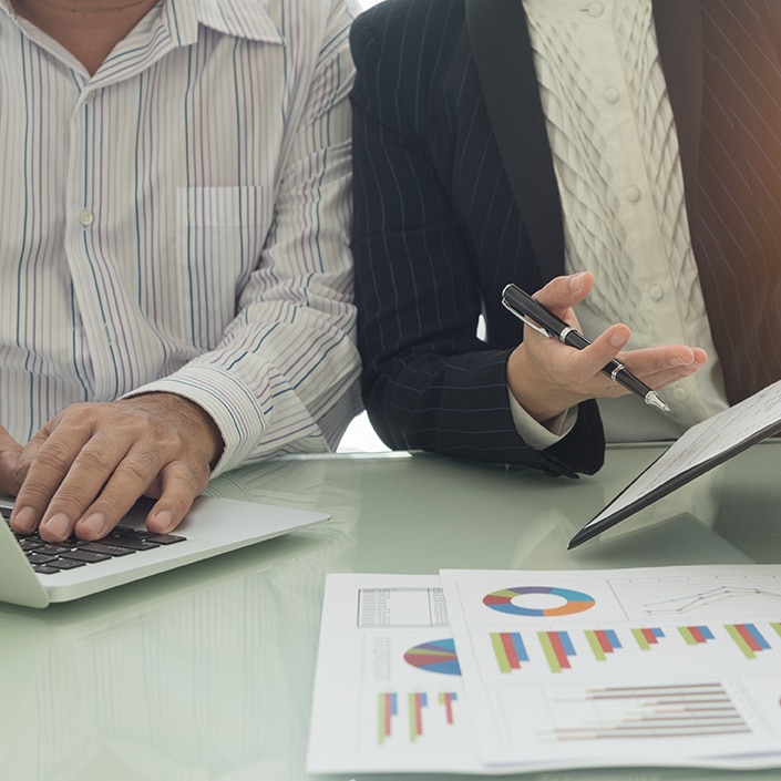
Question: How wide should I open the fingers to get around the pen clip at (527, 320) in cm?
Answer: roughly 0.5 centimeters

Question: How wide should I open the fingers to get around the black pen at (575, 340) in cm?
Answer: roughly 1.1 centimeters

Question: nearer the camera? the chart paper on table at (389, 680) or the black pen at (575, 340)
Answer: the chart paper on table

Question: How much length does the pen clip at (527, 320) have in cm?
Answer: roughly 4.4 centimeters

